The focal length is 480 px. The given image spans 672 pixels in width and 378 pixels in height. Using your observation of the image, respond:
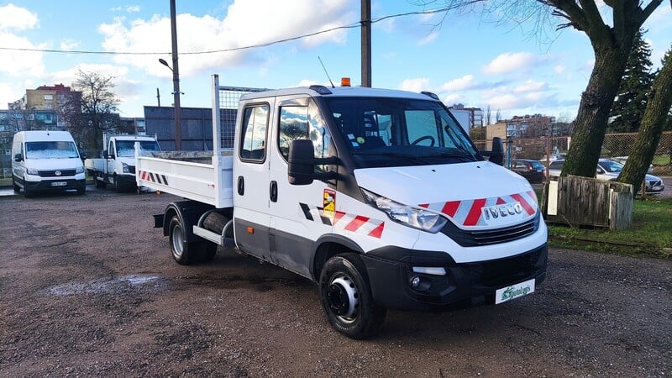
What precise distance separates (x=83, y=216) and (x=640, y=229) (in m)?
12.5

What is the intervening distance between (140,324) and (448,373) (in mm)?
3039

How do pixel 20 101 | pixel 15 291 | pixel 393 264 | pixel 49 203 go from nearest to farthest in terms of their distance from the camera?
pixel 393 264 → pixel 15 291 → pixel 49 203 → pixel 20 101

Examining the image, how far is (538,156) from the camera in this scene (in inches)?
1297

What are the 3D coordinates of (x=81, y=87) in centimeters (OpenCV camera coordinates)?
(-1784, -711, 3375)

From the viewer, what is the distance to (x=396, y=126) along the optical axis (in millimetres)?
4750

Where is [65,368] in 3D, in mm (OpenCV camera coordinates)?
(-2203, 1459, 3910)

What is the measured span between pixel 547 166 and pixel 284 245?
49.3 ft

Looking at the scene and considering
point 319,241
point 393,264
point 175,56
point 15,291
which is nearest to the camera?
point 393,264

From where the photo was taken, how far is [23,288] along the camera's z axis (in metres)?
6.10

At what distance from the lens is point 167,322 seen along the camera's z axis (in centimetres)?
483

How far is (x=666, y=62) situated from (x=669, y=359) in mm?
8836

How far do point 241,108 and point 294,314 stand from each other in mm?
2394

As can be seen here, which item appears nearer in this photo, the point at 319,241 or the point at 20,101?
the point at 319,241

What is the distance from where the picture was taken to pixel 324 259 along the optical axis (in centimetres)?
455

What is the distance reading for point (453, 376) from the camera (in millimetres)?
3645

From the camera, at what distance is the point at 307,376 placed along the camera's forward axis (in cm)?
369

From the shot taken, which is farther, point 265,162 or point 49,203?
point 49,203

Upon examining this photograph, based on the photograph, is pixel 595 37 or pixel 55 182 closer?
pixel 595 37

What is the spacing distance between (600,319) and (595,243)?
3.33 metres

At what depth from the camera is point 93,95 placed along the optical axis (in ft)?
111

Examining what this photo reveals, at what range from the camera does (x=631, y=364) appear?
12.4 feet

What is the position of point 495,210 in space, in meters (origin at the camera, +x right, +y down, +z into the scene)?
(1.29, 0.17, 3.90)
